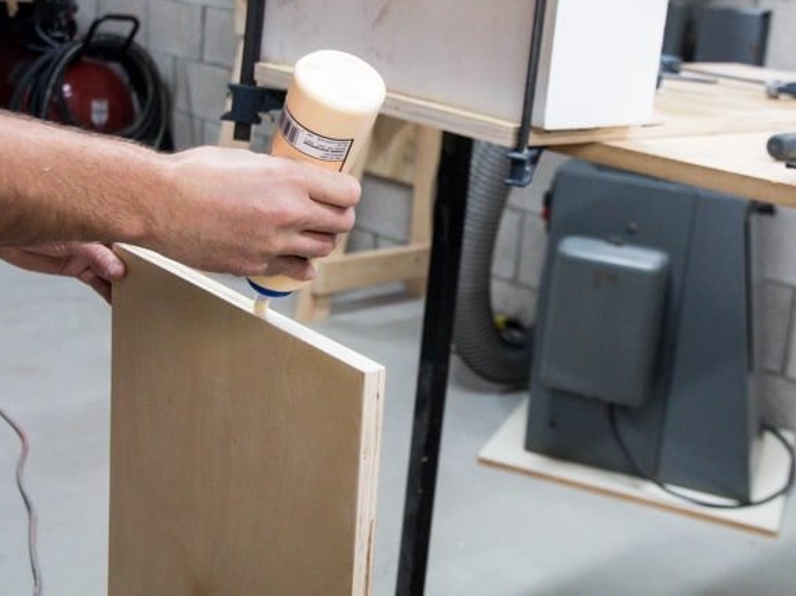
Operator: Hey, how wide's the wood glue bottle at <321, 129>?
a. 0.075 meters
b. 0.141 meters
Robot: a
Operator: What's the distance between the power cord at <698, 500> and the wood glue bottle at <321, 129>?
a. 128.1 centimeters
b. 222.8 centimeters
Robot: a
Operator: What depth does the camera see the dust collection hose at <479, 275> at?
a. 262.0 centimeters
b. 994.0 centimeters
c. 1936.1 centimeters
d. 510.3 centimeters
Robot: a
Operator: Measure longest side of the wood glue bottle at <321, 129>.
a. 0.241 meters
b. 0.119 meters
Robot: a
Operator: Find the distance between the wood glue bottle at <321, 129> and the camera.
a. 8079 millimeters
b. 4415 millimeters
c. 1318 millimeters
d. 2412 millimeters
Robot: c
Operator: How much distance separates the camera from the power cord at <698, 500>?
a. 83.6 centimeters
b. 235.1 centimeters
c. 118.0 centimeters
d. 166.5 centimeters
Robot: b
